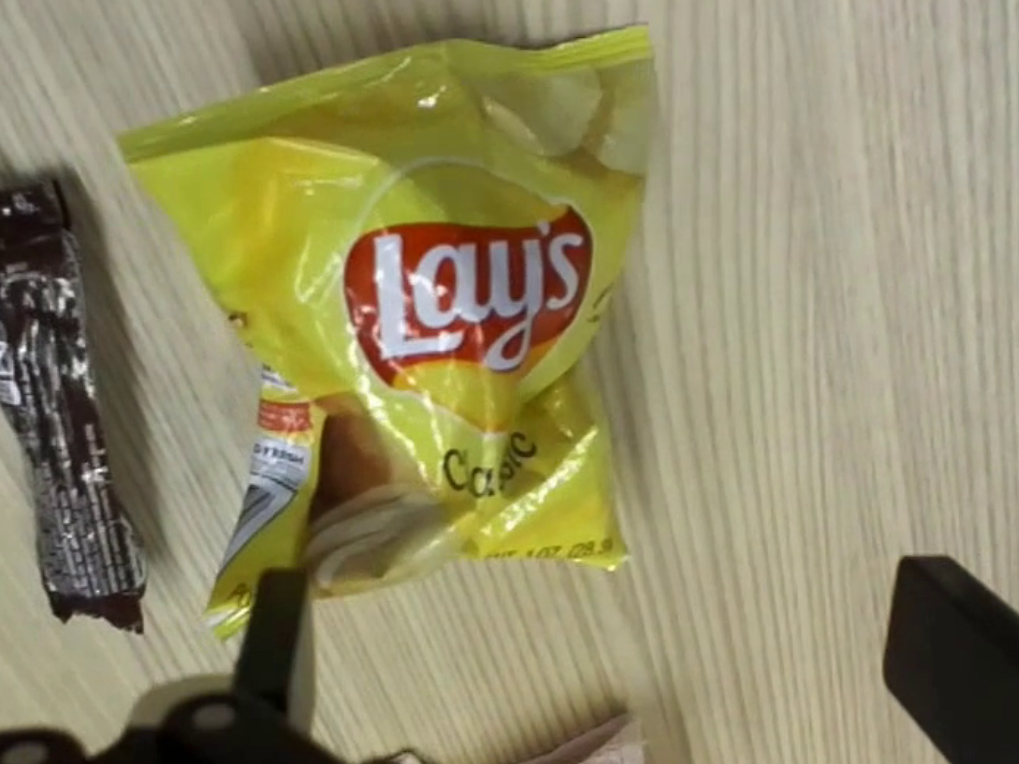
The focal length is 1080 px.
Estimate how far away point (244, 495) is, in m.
0.340
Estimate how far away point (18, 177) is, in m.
0.287
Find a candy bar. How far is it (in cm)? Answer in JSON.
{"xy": [44, 407], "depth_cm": 29.5}
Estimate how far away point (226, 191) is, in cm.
23.5
